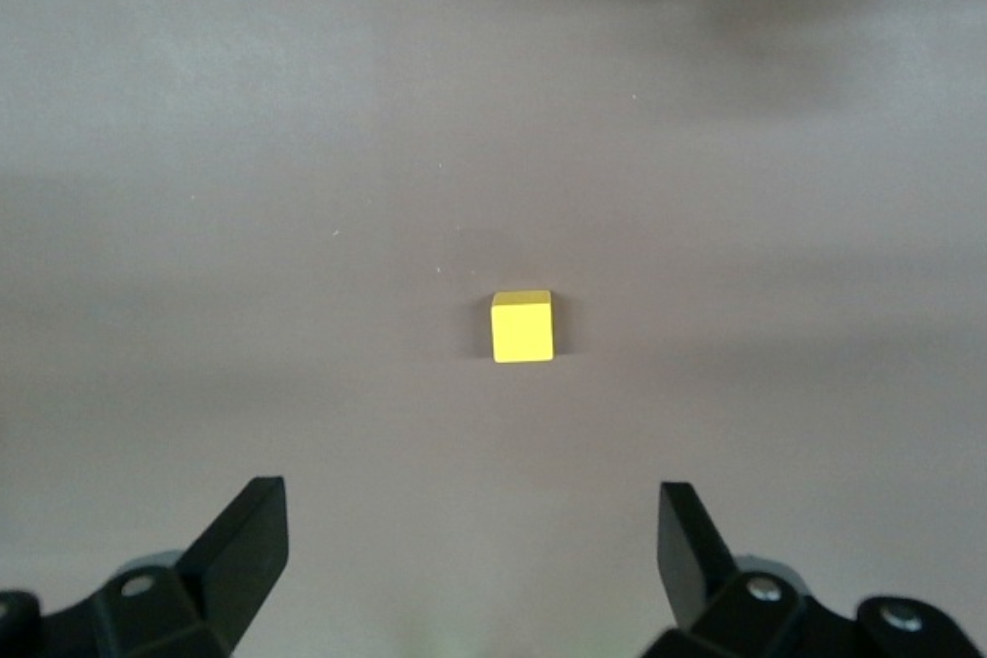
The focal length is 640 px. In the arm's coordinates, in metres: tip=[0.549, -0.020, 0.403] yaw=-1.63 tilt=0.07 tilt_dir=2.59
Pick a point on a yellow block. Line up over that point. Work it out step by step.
Yellow block: at (522, 314)
Spot straight below the gripper: (519, 252)
Error right in the picture ≈ 0.004 m
Error up in the picture ≈ -0.043 m
Picture right, in the arm's axes = (cos(yaw), sin(yaw)) = (cos(-1.63), sin(-1.63)) = (-0.059, -0.998)
Picture up, in the arm's axes = (-sin(yaw), cos(yaw)) = (0.998, -0.059)
Move = error right × picture right + error up × picture up = 0.004 × (-0.059, -0.998) + (-0.043) × (0.998, -0.059) = (-0.043, -0.001) m
New position = tip + move = (0.549, -0.020) + (-0.043, -0.001) = (0.506, -0.021) m
Length of the move = √((-0.043)² + (-0.001)²) = 0.043 m
Lined up to begin with (within 0.02 m)? 0.043 ≥ 0.02, so no
